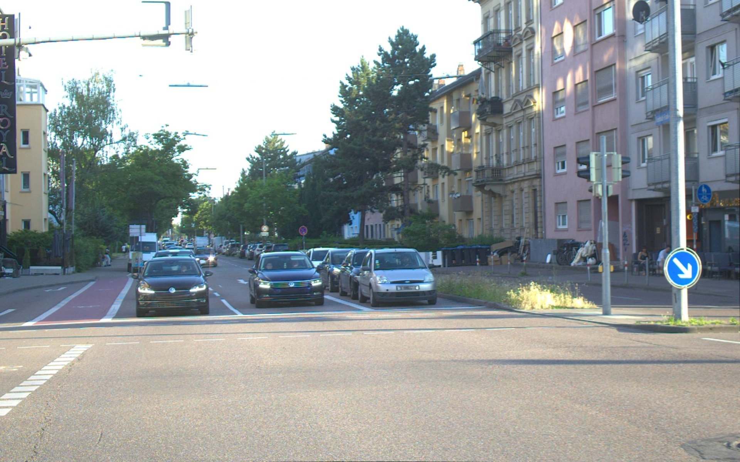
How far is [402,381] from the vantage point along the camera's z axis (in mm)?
12313

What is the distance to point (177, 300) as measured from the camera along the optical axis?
31.9 metres

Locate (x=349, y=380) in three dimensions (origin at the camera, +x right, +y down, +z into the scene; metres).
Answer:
(-0.17, 1.45, 12.46)

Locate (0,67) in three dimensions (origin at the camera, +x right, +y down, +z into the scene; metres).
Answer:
(-19.77, -8.50, 71.08)

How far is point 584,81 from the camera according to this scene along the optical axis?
65123mm

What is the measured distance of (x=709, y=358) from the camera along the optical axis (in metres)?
14.2

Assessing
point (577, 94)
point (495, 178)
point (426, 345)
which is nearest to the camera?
point (426, 345)

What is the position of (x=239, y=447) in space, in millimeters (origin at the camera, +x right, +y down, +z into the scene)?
(-854, 1471, 8854)

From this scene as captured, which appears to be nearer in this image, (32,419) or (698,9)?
(32,419)

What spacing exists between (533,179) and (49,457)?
65.8 metres

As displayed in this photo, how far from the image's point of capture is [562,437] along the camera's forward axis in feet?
29.5

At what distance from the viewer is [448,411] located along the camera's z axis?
33.5 feet

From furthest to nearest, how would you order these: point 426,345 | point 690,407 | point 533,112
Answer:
point 533,112
point 426,345
point 690,407

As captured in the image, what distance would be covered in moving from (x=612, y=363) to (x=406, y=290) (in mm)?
19523

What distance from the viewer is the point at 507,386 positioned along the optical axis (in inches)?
460

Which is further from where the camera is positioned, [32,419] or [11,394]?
[11,394]

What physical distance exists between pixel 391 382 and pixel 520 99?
210 ft

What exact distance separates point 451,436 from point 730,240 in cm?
4153

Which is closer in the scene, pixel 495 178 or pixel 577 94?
pixel 577 94

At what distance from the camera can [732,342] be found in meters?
16.3

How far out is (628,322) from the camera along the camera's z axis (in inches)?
818

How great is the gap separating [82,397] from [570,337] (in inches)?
318

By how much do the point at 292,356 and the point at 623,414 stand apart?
5.96 meters
